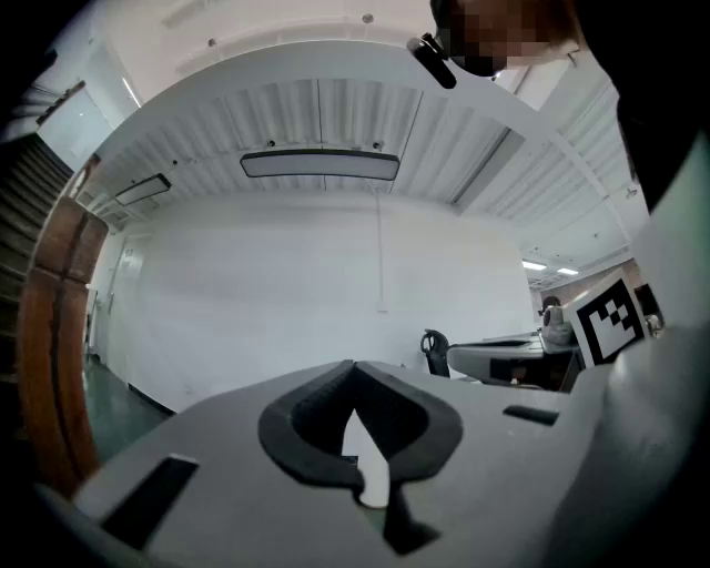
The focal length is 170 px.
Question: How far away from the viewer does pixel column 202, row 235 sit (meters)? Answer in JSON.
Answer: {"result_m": 1.53}

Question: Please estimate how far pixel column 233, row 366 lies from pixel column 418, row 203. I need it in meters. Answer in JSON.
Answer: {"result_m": 2.52}

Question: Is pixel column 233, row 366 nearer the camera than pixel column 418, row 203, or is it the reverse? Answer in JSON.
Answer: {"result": "pixel column 233, row 366"}

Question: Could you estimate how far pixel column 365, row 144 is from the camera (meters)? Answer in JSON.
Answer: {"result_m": 1.26}

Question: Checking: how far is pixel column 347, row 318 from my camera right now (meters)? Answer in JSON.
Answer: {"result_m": 1.36}

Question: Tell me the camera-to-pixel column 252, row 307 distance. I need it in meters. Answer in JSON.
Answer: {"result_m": 1.34}

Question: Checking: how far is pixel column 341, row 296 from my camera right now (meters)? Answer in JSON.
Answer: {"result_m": 1.42}

